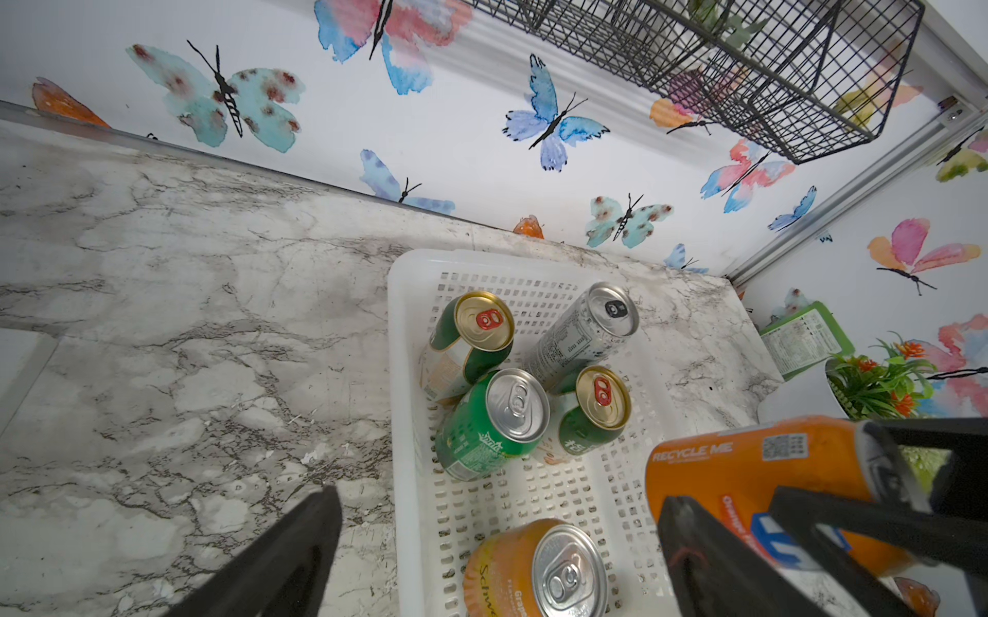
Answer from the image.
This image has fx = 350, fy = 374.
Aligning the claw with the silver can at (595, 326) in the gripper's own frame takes 0.081 metres right and 0.052 metres down.
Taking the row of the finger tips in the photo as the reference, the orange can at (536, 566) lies below it.
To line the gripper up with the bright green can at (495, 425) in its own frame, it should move 0.002 metres left and 0.086 metres down.
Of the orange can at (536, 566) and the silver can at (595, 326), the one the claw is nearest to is the orange can.
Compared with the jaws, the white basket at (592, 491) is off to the right.
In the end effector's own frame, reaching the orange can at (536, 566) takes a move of 0.023 metres right, 0.132 metres down and 0.059 metres forward.
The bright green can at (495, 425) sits 0.148 metres from the gripper's fingertips.
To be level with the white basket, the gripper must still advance 0.189 metres.
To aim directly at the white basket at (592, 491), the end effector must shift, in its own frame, down.
